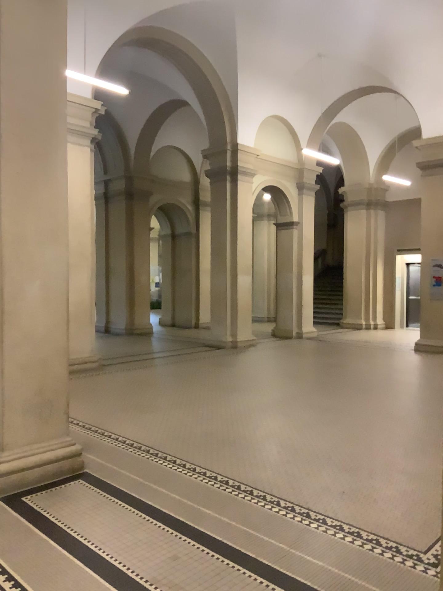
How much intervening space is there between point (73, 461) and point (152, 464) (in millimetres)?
640

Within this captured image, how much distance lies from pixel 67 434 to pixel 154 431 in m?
0.98

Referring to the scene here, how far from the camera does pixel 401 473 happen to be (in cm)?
398

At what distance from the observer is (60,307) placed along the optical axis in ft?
13.1

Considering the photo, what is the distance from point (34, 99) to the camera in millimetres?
3820

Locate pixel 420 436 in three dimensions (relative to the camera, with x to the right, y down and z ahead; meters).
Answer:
(1.94, 1.43, 4.80)

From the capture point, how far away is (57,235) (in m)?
3.95

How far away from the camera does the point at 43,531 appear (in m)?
3.08

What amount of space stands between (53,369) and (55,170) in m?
1.59

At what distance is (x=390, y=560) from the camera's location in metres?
2.73

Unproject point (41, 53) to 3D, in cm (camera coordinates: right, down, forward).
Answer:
(-140, -184, 386)

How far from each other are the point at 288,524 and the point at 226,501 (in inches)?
20.2

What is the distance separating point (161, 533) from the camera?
3033mm

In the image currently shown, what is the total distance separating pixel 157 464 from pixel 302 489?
124 centimetres

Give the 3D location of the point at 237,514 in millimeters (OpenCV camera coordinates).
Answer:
(113, 1494, 3266)

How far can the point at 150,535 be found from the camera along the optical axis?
3.01 metres

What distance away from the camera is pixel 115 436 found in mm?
4750
